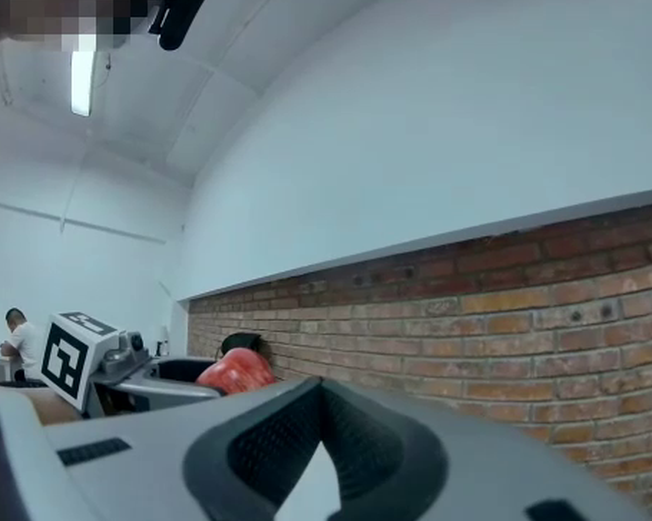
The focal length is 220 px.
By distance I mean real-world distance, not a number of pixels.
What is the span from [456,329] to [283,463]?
603mm

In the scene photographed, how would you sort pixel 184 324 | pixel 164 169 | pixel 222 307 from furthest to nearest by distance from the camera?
pixel 164 169 → pixel 184 324 → pixel 222 307

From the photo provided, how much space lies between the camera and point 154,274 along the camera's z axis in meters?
2.123

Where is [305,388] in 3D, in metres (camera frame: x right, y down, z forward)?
(-0.010, 0.062, 0.094)

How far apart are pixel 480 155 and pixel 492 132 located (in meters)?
0.078

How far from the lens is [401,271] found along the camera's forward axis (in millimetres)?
678

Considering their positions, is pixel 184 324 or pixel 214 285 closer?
pixel 214 285

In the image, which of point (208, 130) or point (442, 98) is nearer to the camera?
point (442, 98)

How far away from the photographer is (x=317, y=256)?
0.750m

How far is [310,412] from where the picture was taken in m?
0.092

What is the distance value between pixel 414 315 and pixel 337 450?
602 mm

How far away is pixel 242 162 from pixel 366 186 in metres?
1.198

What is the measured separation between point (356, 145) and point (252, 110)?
1.530 meters

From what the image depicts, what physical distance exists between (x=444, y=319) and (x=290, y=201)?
75.9 centimetres

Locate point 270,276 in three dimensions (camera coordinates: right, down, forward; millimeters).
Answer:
(-252, 73, 960)

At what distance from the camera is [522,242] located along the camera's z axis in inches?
17.85

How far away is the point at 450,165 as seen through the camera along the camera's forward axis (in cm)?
49.8

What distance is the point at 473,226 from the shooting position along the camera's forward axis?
0.441 meters

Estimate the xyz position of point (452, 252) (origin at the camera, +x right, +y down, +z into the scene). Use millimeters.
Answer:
(368, -27, 581)

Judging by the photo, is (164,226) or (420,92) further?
(164,226)

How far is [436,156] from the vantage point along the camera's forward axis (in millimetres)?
530

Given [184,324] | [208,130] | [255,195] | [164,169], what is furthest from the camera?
[164,169]

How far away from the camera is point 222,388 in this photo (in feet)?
0.530
